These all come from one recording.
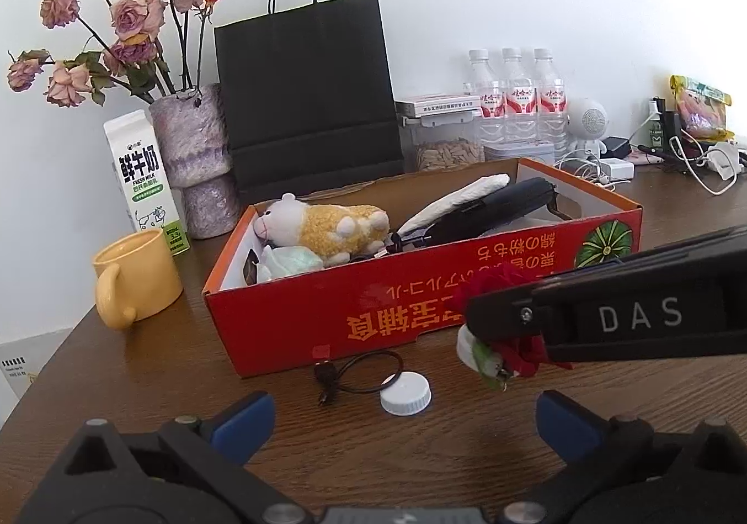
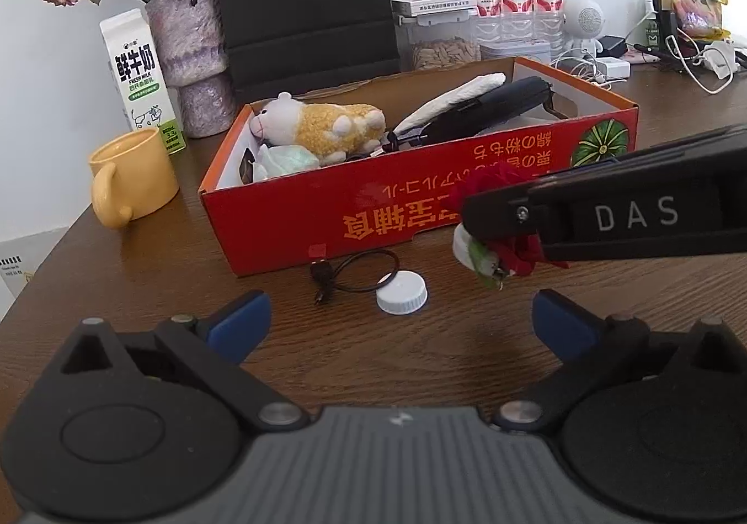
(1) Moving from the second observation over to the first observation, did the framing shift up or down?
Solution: up
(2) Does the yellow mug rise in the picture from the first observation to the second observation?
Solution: yes
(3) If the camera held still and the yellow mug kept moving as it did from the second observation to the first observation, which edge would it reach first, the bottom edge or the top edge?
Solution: the bottom edge
